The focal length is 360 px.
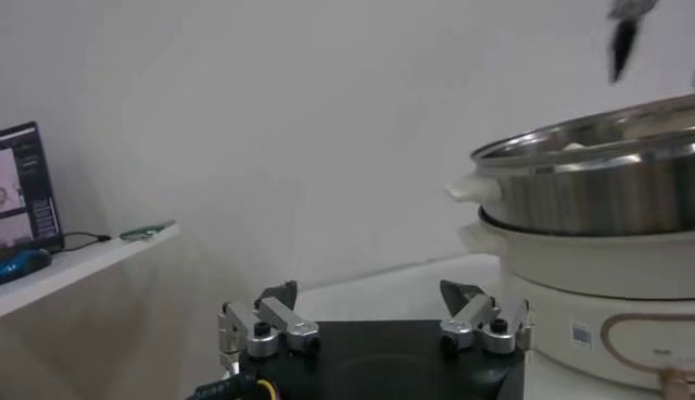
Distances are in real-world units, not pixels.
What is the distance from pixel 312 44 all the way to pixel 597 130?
49.8 cm

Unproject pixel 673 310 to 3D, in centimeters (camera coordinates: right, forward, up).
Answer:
(24.9, 27.2, -8.2)

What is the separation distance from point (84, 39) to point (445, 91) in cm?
73.4

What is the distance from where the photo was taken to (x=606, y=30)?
2.027ft

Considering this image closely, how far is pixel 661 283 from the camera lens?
10.70 inches

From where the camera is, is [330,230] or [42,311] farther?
[42,311]

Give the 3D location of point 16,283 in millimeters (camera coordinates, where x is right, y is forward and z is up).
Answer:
(-414, 438, -99)

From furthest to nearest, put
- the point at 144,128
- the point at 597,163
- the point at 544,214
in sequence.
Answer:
the point at 144,128 → the point at 544,214 → the point at 597,163

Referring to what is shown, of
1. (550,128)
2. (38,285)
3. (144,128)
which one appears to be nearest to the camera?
(38,285)

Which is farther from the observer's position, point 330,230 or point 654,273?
point 330,230

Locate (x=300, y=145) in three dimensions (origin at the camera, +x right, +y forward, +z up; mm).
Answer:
(-101, 713, 116)

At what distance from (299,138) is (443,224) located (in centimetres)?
33.4

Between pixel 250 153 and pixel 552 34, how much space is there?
0.606 m

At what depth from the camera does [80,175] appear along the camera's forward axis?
2.522ft

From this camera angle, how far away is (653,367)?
286 millimetres

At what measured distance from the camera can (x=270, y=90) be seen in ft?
2.297

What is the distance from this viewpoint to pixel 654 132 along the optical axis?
1.480 feet

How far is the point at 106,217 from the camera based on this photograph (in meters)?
0.779

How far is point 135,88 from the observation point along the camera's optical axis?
28.57 inches

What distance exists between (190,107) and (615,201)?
721 mm

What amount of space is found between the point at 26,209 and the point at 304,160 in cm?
55.1

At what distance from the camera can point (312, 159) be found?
715mm

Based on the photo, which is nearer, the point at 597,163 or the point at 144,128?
the point at 597,163
